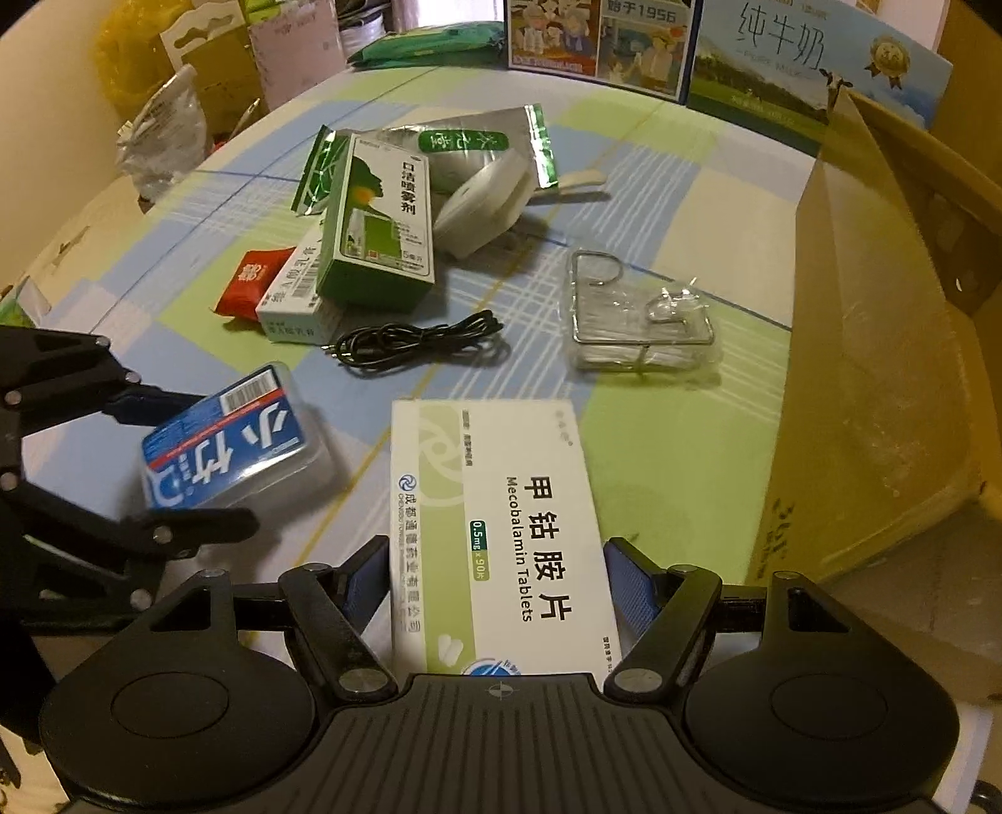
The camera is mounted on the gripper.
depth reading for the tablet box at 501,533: 13.0 cm
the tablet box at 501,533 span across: 6.0 cm
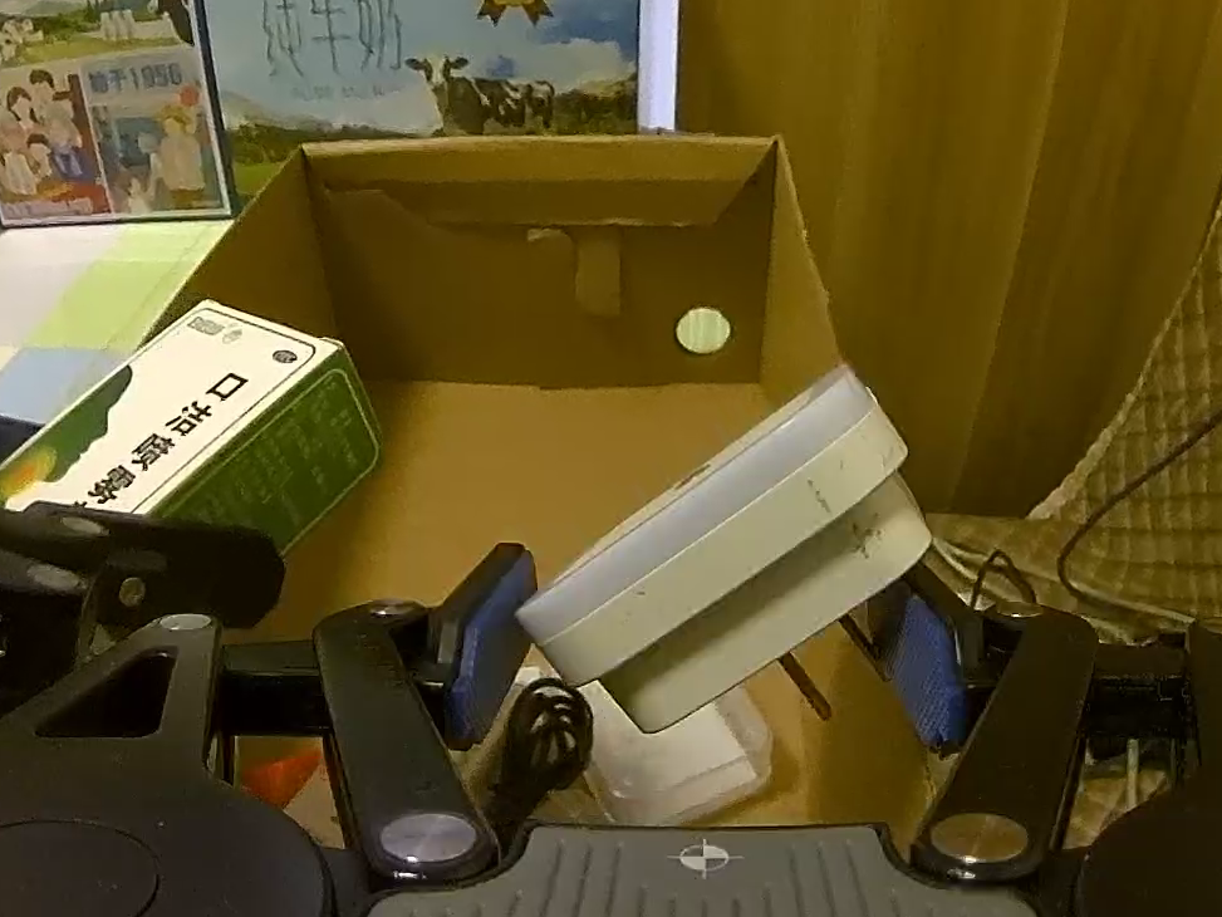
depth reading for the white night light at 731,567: 11.3 cm
